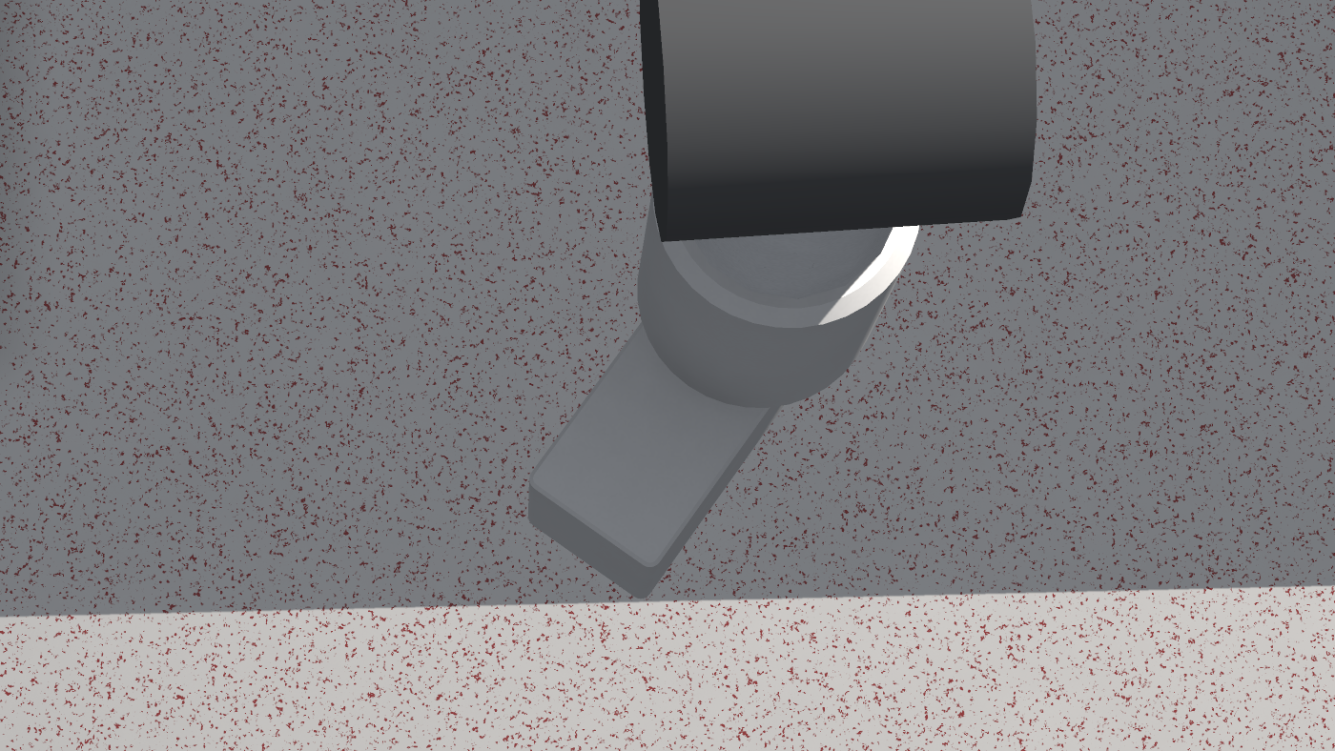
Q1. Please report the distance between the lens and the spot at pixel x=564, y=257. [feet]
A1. 5.3 ft.

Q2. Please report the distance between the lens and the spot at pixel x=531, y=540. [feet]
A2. 5.2 ft.

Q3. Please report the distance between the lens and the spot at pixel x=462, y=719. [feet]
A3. 5.1 ft.

